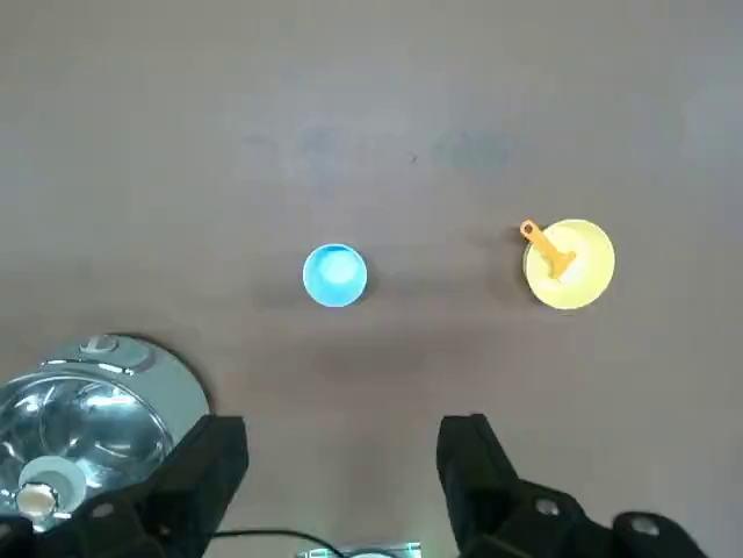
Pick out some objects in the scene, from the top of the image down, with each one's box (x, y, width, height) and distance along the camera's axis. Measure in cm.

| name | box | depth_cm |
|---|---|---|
| yellow bowl | [524, 220, 91, 89] | 61.2 |
| orange spatula | [520, 220, 57, 59] | 60.1 |
| blue cup | [303, 244, 64, 63] | 61.4 |

